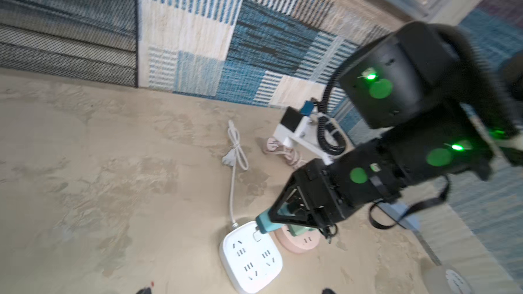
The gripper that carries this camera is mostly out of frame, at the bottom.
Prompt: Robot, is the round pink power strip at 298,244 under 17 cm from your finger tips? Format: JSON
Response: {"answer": false}

